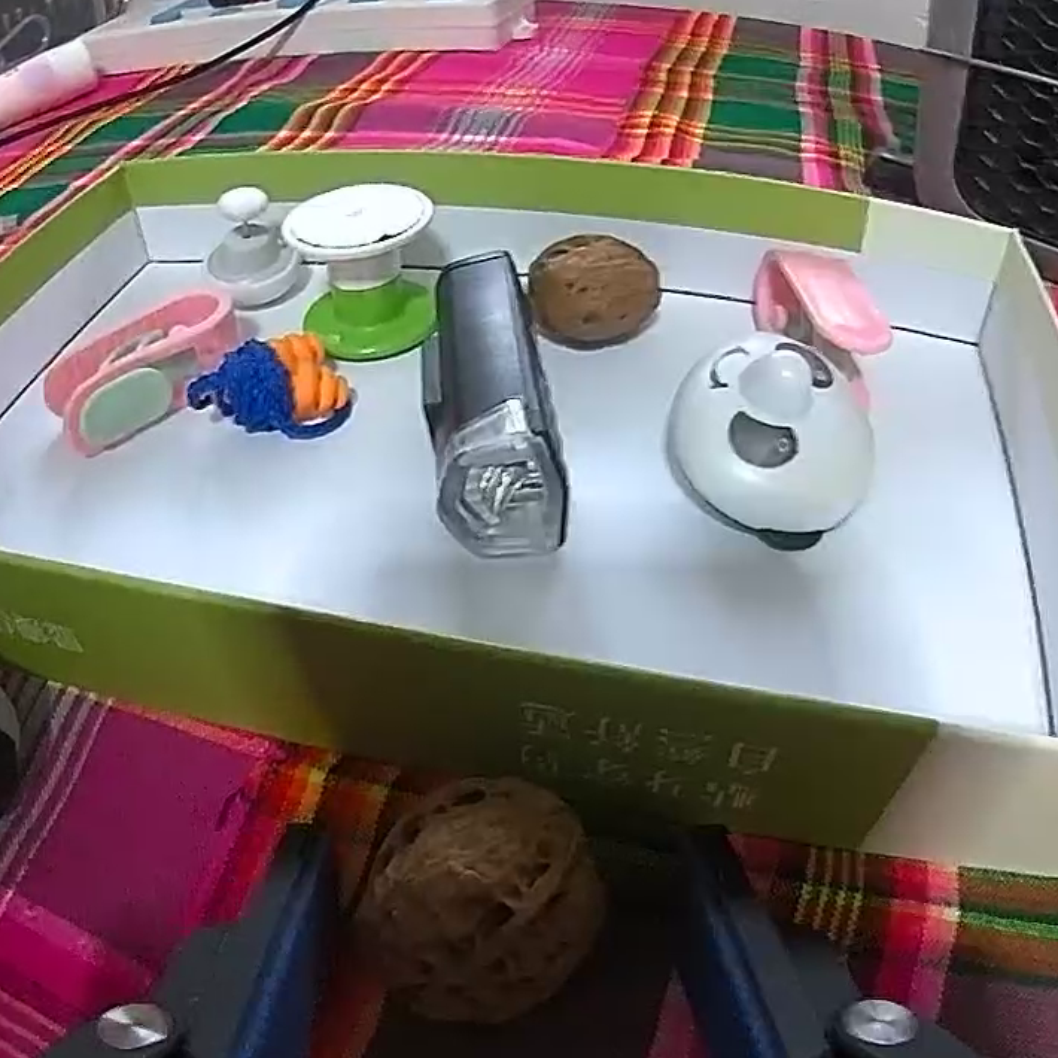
Which is nearer in depth, the green-footed white stand at pixel [359, 260] or the brown woven rattan ball at pixel [479, 899]? Answer in JSON.
Answer:
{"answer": "brown woven rattan ball"}
Which is nearer in depth, the white round panda-faced toy at pixel [769, 437] or the brown walnut-like ball at pixel [596, 289]? Answer in JSON.
Answer:
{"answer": "white round panda-faced toy"}
Measure the straight-line distance from the brown woven rattan ball at pixel [479, 899] to the white round panda-faced toy at pixel [769, 437]. Use millimeters. No need to be exact. Answer in JSON.
Answer:
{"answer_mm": 99}
Let's figure out how wide the brown woven rattan ball at pixel [479, 899] is. Use millimeters. No need to be exact. Answer in JSON.
Answer:
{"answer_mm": 29}
How far into the scene is the white power strip at pixel [337, 9], counting from the camera (millimeters)? No need to be exact. Answer in JSON.
Answer:
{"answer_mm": 371}
